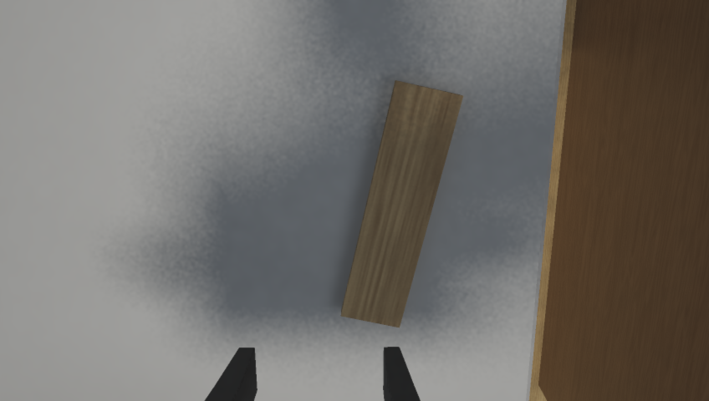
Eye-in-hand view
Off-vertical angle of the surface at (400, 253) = 90 degrees
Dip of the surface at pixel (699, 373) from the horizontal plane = 90 degrees
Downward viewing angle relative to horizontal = 74 degrees
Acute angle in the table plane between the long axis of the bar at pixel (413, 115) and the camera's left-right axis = 78 degrees
